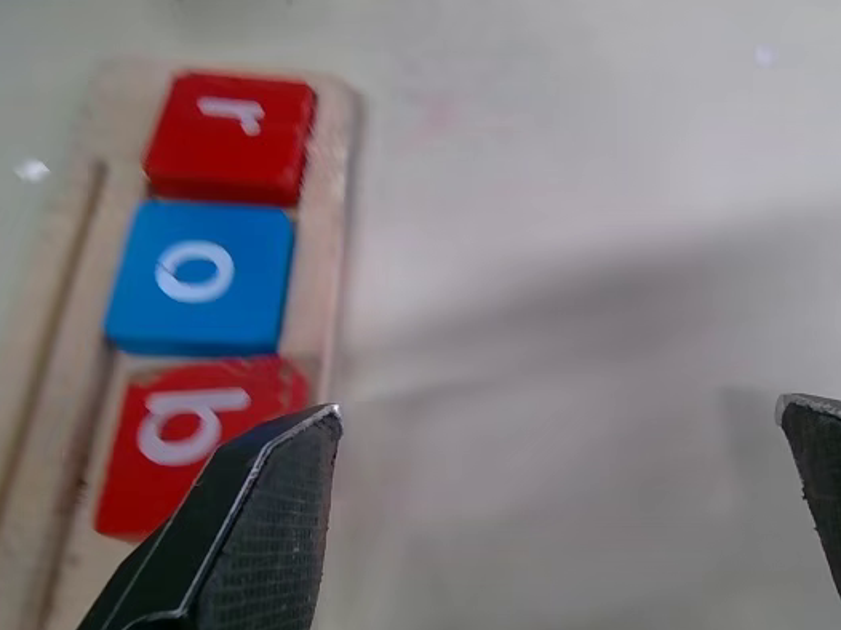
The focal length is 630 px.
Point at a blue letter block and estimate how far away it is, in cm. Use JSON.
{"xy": [200, 288], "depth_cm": 12.0}
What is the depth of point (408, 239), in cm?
13.8
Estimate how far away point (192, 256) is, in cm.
12.3
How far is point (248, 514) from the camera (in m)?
0.067
